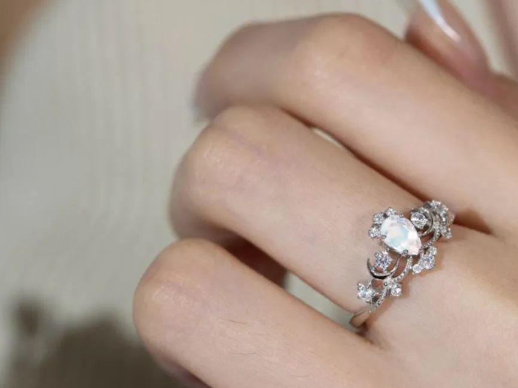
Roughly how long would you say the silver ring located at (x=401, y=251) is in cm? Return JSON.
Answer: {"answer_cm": 1.9}
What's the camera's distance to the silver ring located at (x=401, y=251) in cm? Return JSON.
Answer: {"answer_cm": 16.5}
